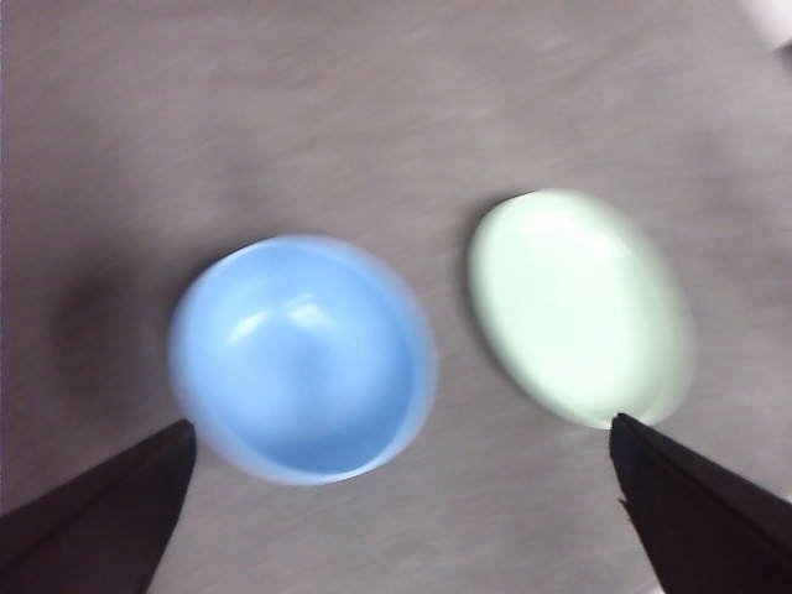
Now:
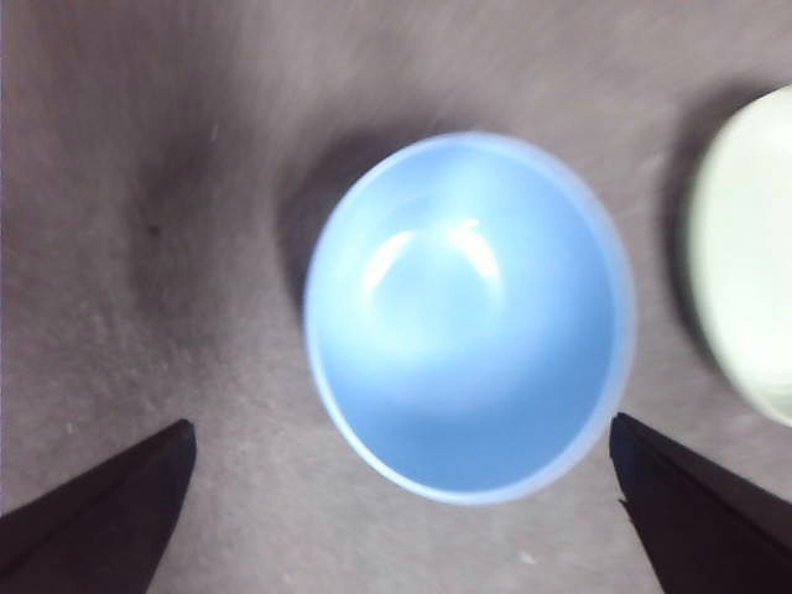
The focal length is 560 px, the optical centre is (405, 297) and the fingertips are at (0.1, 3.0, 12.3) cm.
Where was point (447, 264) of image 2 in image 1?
[293, 332]
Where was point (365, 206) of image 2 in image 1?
[219, 294]
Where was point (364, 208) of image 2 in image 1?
[218, 296]
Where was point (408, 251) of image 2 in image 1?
[262, 326]
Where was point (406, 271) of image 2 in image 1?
[263, 340]
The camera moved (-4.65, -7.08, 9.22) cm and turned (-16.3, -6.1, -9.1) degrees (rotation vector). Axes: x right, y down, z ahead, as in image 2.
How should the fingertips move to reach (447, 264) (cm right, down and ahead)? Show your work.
Same point in image 1: (293, 332)
Lens distortion: small
Corrected for the turn = (293, 332) rotated by (16.3, 6.1, 9.1) degrees = (361, 158)
Shift in y = 158 - 264 = -106 px
Pixels from centre = 158 - 297 = -139 px
Depth = (focal length × move down - pixels from centre × move ahead) / shift = (560 × (-7.08) - (-139) × 9.22) / (-106) = (-3964.8 - (-1281.58)) / (-106) = -2683.22 / (-106) = 25.3 cm
Right of the camera = (x - centre x) × depth / focal length = (447 - 405) × 25.3 / 560 = 1.9 cm
Down from the camera = (y - centre y) × depth / focal length = (264 - 297) × 25.3 / 560 = -1.5 cm
Offset = (right, down, depth) - fingertips = (1.9, -1.5, 25.3) - (0.1, 3.0, 12.3) = (1.8, -4.5, 13.0) cm
Would the fingertips close on that exact spot? no
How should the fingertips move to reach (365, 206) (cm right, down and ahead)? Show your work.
Same point in image 1: (219, 294)
Lens distortion: small
Corrected for the turn = (219, 294) rotated by (16.3, 6.1, 9.1) degrees = (292, 107)
Shift in y = 107 - 206 = -99 px
Pixels from centre = 107 - 297 = -190 px
Depth = (focal length × move down - pixels from centre × move ahead) / shift = (560 × (-7.08) - (-190) × 9.22) / (-99) = (-3964.8 - (-1751.8)) / (-99) = -2213 / (-99) = 22.4 cm
Right of the camera = (x - centre x) × depth / focal length = (365 - 405) × 22.4 / 560 = -1.6 cm
Down from the camera = (y - centre y) × depth / focal length = (206 - 297) × 22.4 / 560 = -3.6 cm
Offset = (right, down, depth) - fingertips = (-1.6, -3.6, 22.4) - (0.1, 3.0, 12.3) = (-1.7, -6.6, 10.1) cm
Would the fingertips close on that exact spot? no
